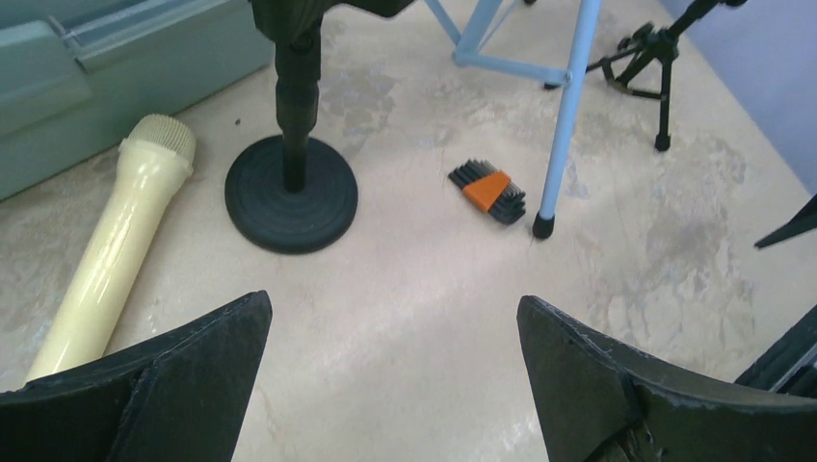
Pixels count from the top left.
**Question:** If I poke the tan microphone on its left side, will it slide toward the centre of the photo?
**Answer:** Yes

**Question:** Would someone who claims the tan microphone lies left of the image centre be mistaken?
**Answer:** No

